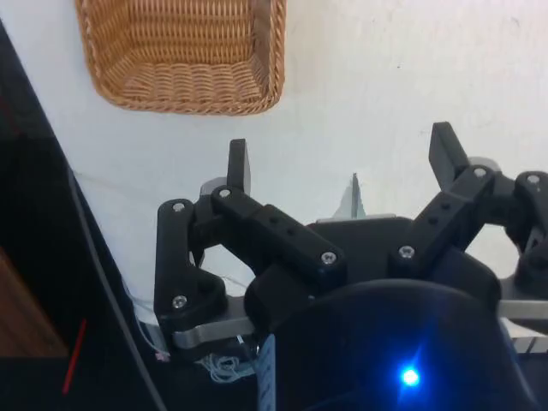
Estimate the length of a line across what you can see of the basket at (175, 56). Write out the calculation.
Physical span ≈ 19.2 cm
Opposite edges: (86, 57), (283, 57)
Apparent span = 283 - 86 = 197 px
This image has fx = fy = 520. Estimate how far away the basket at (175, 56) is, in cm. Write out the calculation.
Depth = focal length * physical span / apparent span = 520 * 19.2 / 197 = 50.7 cm
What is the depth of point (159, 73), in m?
0.565
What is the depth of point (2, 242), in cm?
121.2
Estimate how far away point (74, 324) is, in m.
1.153
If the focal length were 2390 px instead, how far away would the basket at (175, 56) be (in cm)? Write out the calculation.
Depth = focal length * physical span / apparent span = 2390 * 19.2 / 197 = 232.9 cm
